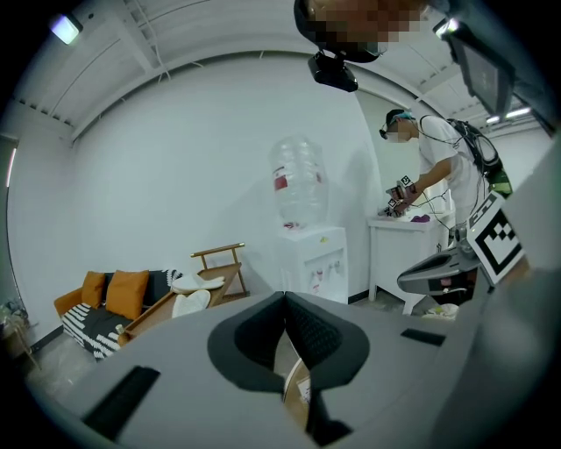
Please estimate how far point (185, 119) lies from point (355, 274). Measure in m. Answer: Approximately 2.049 meters.
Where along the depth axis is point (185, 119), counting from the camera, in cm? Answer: Around 81.1 centimeters.
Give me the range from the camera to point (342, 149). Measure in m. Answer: About 0.988 meters from the camera.
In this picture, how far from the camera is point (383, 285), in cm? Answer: About 95.8 centimeters.
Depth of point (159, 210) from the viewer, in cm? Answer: 83.8 centimeters.
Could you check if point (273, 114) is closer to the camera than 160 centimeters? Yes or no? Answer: yes
